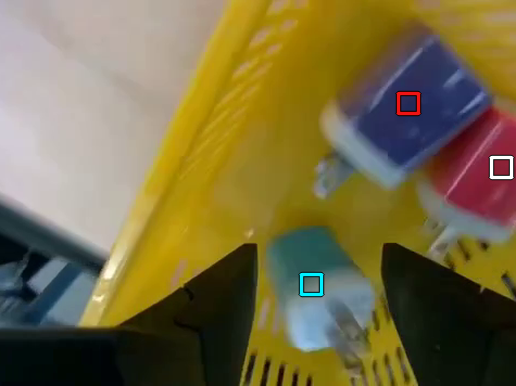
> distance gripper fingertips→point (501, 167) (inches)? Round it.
About 2 inches
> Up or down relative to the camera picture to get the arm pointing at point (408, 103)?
Up
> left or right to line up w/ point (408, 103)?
Right
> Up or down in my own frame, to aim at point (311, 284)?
Down
